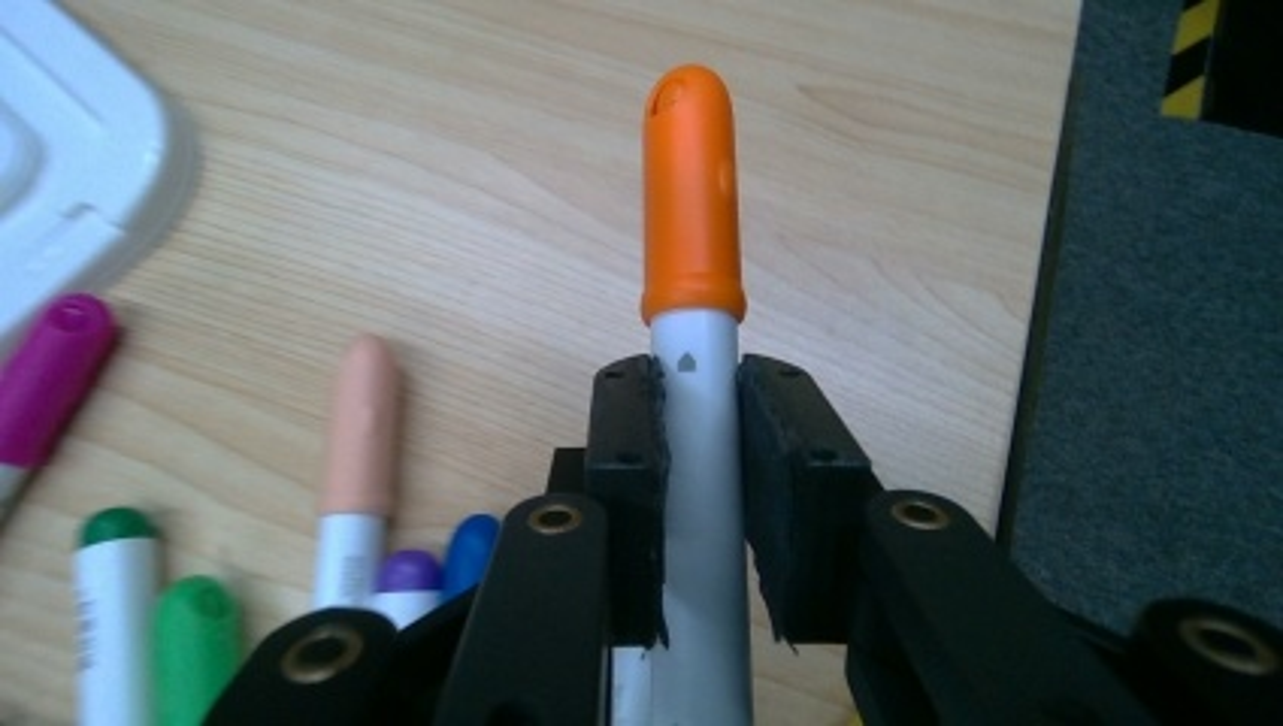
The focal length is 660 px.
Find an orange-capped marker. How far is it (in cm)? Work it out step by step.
Position in the image: (694, 228)
Edges: (646, 193), (736, 193)
Size in pixels = 736 - 646 = 90 px
Actual size ≈ 1.7 cm
Depth = focal length · actual size / size in pixels = 660 · 1.7 / 90 = 12.5 cm
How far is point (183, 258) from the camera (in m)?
0.197
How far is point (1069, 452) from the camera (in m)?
0.818
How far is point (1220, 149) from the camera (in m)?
0.962
